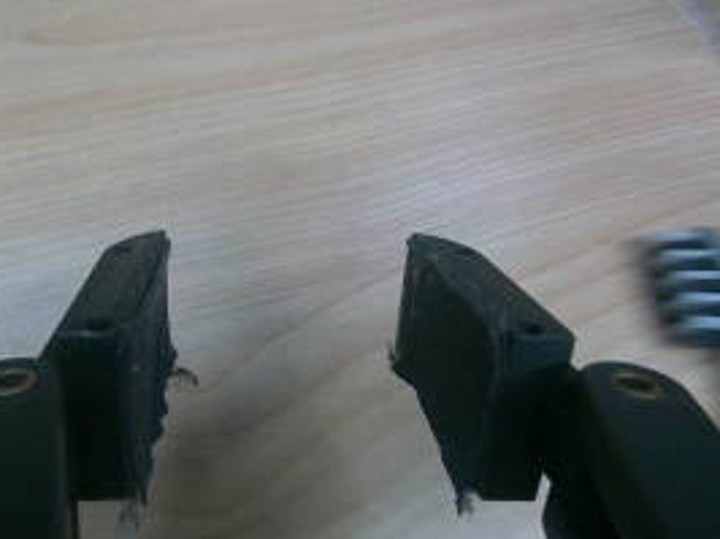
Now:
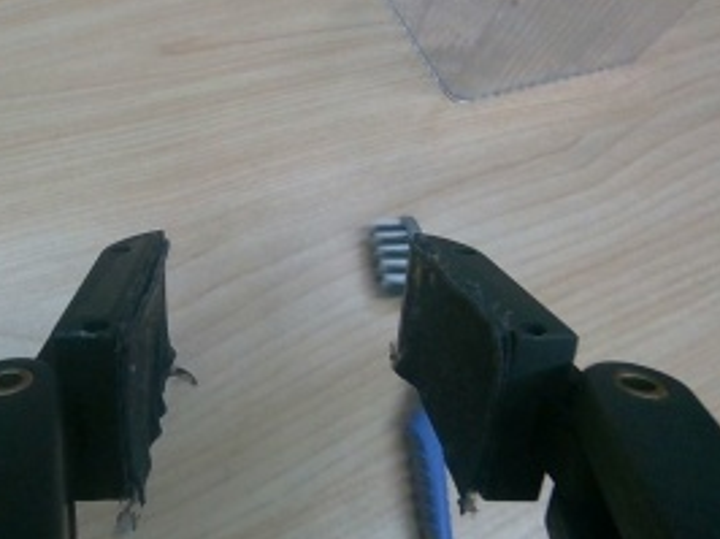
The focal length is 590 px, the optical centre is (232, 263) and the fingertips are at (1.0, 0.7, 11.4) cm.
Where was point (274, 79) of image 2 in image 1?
[484, 28]
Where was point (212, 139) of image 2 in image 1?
[403, 106]
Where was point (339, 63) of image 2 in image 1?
[570, 9]
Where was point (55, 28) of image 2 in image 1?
out of view
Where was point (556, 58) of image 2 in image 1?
out of view
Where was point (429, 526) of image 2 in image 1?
out of view
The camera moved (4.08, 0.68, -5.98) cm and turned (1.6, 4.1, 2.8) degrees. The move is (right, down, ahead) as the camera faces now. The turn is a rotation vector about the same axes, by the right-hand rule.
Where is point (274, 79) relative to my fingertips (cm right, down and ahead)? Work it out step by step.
In image 1: (484, 28)
Lens distortion: small
With the camera's turn undone = (484, 28) rotated by (-1.6, -4.1, -2.8) degrees = (422, 42)
Disparity in x = 422 - 274 = 148 px
Pixels from centre = 422 - 232 = 190 px
Depth = (focal length × move right - pixels from centre × move ahead) / disparity = (590 × 4.08 - 190 × (-5.98)) / 148 = (2407.2 - (-1136.2)) / 148 = 3543.4 / 148 = 23.9 cm
Right of the camera = (x - centre x) × depth / focal length = (274 - 232) × 23.9 / 590 = 1.7 cm
Down from the camera = (y - centre y) × depth / focal length = (79 - 263) × 23.9 / 590 = -7.5 cm
Offset = (right, down, depth) - fingertips = (1.7, -7.5, 23.9) - (1.0, 0.7, 11.4) = (0.7, -8.2, 12.5) cm
Between the fingers? no
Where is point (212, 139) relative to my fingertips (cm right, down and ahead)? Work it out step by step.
In image 1: (403, 106)
Lens distortion: small
With the camera's turn undone = (403, 106) rotated by (-1.6, -4.1, -2.8) degrees = (350, 119)
Disparity in x = 350 - 212 = 138 px
Pixels from centre = 350 - 232 = 118 px
Depth = (focal length × move right - pixels from centre × move ahead) / disparity = (590 × 4.08 - 118 × (-5.98)) / 138 = (2407.2 - (-705.64)) / 138 = 3112.84 / 138 = 22.6 cm
Right of the camera = (x - centre x) × depth / focal length = (212 - 232) × 22.6 / 590 = -0.8 cm
Down from the camera = (y - centre y) × depth / focal length = (139 - 263) × 22.6 / 590 = -4.7 cm
Offset = (right, down, depth) - fingertips = (-0.8, -4.7, 22.6) - (1.0, 0.7, 11.4) = (-1.8, -5.4, 11.2) cm
Between the fingers? no
